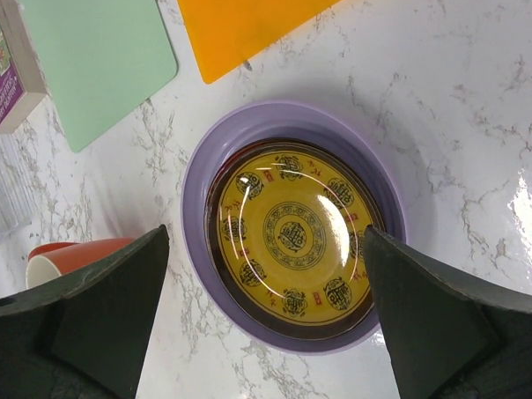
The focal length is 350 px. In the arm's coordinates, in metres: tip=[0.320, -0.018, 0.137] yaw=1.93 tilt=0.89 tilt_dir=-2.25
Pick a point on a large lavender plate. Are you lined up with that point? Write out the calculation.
Large lavender plate: at (198, 179)
Spot straight below the gripper: (346, 201)
Offset right in the image ~ -0.138 m
Offset up in the image ~ 0.009 m
Image right, in the arm's axes = (cos(yaw), sin(yaw)) = (cos(1.93), sin(1.93)) = (-0.352, 0.936)
Image up, in the arm's axes = (-sin(yaw), cos(yaw)) = (-0.936, -0.352)
Move = offset right * image right + offset up * image up = -0.138 * (-0.352, 0.936) + 0.009 * (-0.936, -0.352) = (0.040, -0.132) m
Goal = tip + move = (0.320, -0.018) + (0.040, -0.132) = (0.360, -0.150) m
Distance to move = sqrt(0.040**2 + (-0.132)**2) = 0.138 m
Lined up (within 0.02 m)? 0.138 >= 0.02, so no
